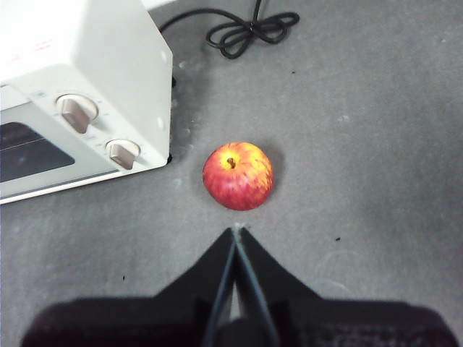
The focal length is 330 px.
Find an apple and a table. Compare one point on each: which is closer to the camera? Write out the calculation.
Apple: pixel (238, 176), depth ~ 33.5 cm
Table: pixel (376, 144), depth ~ 37.8 cm
Comparison: 33.5 < 37.8
Closer: apple
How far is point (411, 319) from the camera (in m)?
0.05
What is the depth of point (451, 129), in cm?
36.2
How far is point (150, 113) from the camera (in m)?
0.39
